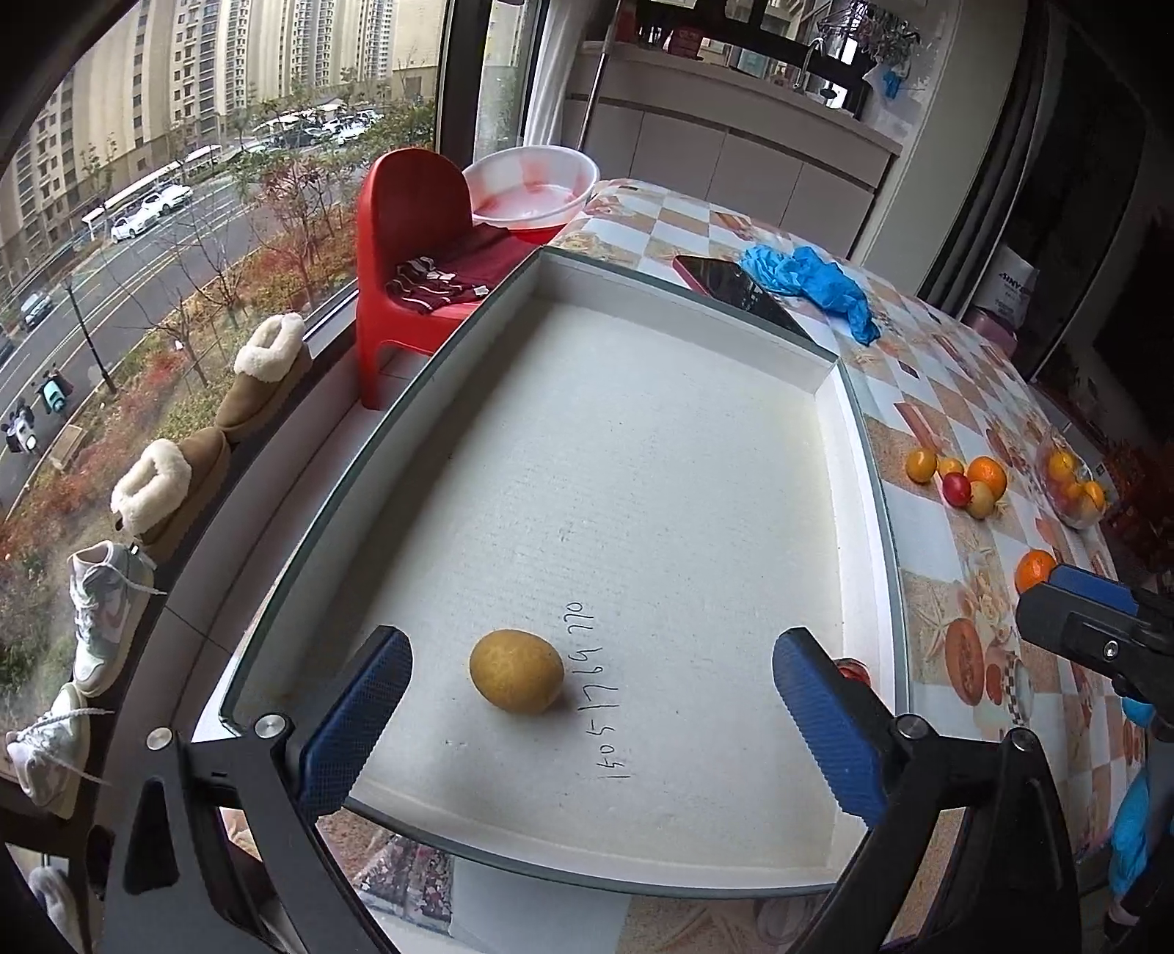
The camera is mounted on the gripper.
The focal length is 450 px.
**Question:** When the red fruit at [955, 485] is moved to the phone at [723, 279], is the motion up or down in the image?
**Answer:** Up.

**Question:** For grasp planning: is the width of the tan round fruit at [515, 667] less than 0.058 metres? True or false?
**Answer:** True.

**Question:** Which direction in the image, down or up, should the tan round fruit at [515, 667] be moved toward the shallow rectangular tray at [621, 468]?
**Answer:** Up.

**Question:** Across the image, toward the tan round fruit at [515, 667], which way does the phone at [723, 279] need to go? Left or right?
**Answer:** Left.

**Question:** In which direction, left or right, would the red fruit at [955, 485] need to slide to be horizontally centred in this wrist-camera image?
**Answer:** Left.

